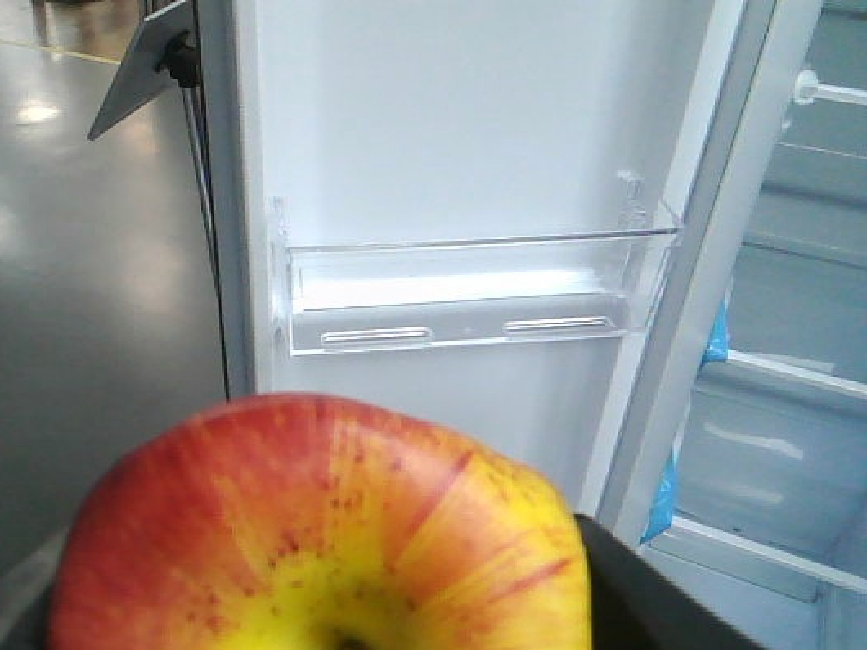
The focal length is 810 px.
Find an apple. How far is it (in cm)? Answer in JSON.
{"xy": [316, 590], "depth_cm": 8.9}
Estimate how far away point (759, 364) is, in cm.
87.2
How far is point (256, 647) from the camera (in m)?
0.087
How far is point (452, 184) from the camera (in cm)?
59.7
